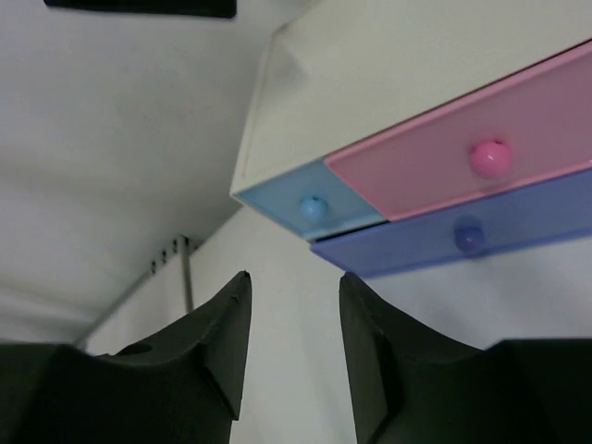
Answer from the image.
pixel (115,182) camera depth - 0.543 m
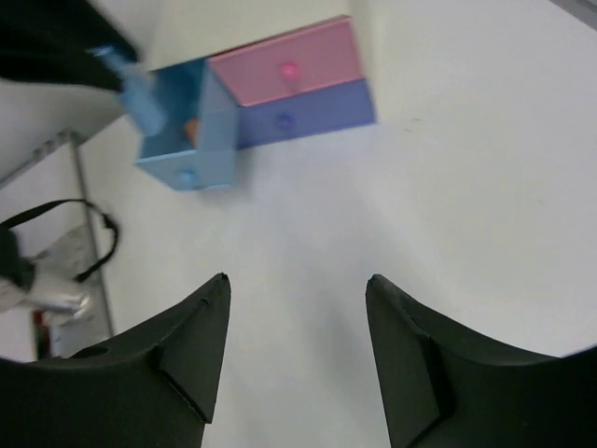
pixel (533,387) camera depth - 0.047 m
